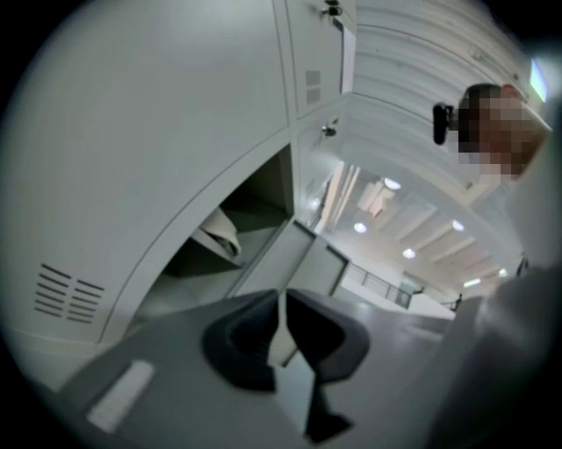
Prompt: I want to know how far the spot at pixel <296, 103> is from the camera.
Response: 17.4 centimetres.

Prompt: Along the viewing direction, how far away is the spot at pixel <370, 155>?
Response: 117.8 centimetres.

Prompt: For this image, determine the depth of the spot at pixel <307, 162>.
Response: 32.2 centimetres.

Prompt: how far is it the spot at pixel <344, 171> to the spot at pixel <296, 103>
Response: 422.6 centimetres.

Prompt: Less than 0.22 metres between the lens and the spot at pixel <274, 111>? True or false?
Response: True.

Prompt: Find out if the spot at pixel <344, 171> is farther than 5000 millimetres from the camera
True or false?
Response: False.

